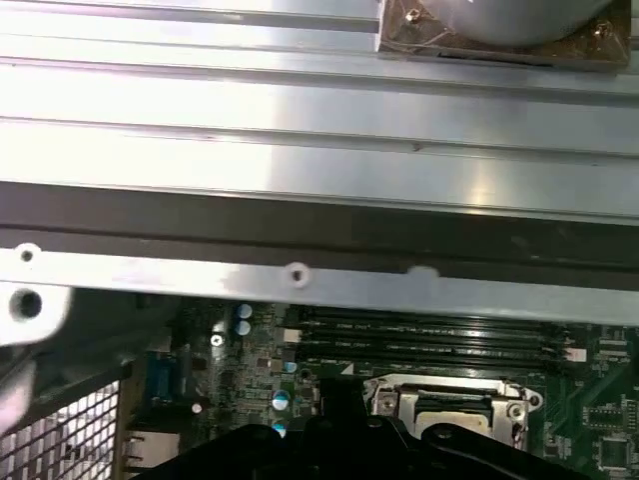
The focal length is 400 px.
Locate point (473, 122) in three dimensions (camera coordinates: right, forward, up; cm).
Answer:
(10.1, 25.4, 7.8)

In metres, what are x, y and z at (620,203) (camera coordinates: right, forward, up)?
(0.193, 0.250, 0.026)

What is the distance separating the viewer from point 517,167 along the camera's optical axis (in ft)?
0.830

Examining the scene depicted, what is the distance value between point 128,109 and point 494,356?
26.5 centimetres

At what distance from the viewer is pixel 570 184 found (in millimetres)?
252

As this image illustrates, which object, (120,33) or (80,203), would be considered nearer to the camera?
(80,203)

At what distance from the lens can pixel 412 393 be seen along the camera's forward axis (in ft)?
0.695

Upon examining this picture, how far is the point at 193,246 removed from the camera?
0.239ft

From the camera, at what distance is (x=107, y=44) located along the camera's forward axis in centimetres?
25.4

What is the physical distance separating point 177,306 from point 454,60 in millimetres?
226

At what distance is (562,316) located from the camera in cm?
7.3

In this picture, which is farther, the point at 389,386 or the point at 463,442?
the point at 389,386

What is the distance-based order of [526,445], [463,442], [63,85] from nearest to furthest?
[463,442], [526,445], [63,85]

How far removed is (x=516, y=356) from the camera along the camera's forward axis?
0.216 m

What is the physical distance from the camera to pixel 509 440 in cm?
20.8

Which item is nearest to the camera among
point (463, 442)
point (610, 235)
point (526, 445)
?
point (610, 235)

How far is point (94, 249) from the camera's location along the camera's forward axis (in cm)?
7.3

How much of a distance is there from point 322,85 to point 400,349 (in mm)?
169

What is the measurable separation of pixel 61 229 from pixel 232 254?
0.105 ft

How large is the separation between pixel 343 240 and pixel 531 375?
19.8 centimetres

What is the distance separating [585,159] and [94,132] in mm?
315

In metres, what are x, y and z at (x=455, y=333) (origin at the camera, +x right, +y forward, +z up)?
(0.076, 0.217, -0.049)

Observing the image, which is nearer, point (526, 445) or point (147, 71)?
point (526, 445)
